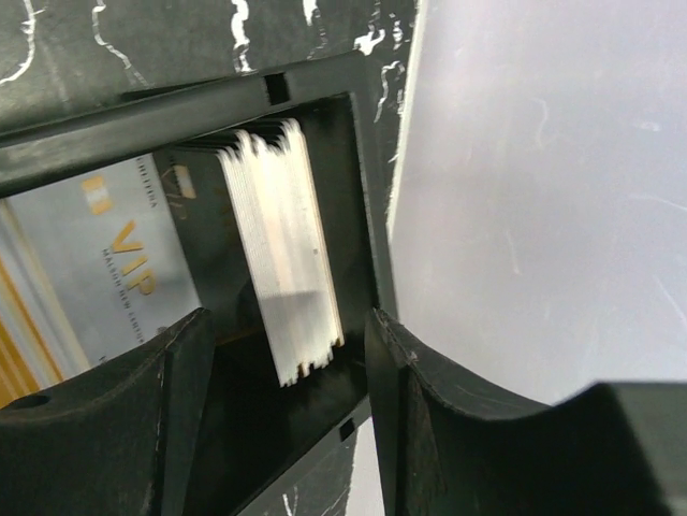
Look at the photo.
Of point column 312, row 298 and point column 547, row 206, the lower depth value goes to point column 312, row 298.
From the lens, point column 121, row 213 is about 148 mm away.
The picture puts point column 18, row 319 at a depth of 125 mm.
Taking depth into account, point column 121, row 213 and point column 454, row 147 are 214 mm apart.
